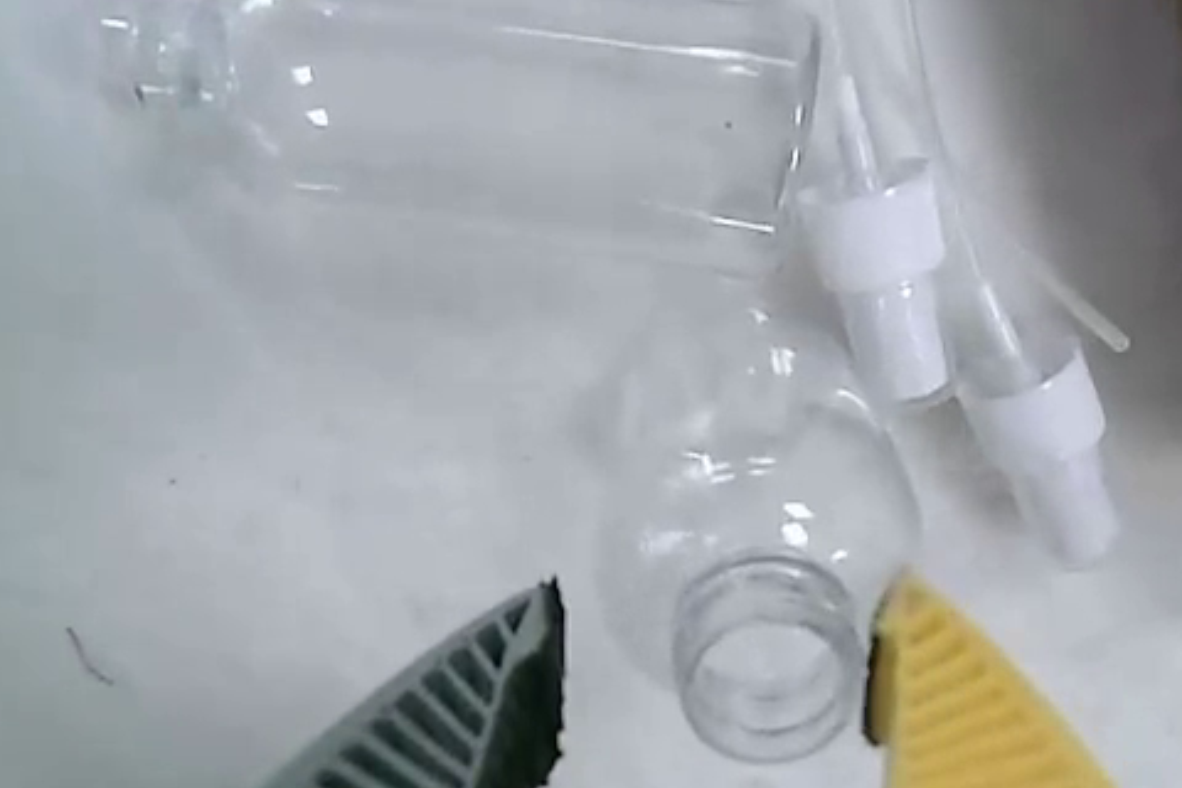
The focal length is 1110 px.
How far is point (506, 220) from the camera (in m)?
0.21
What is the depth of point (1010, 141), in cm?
20.8
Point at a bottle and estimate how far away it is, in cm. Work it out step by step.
Position in the image: (619, 116)
Opposite edges: (102, 31), (802, 148)
Apparent span = √((802 − 102)² + (148 − 31)²) = 710 px
True span ≈ 13.0 cm
Depth = focal length × true span / apparent span = 1110 × 13.0 / 710 = 20.3 cm
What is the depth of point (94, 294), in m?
0.22
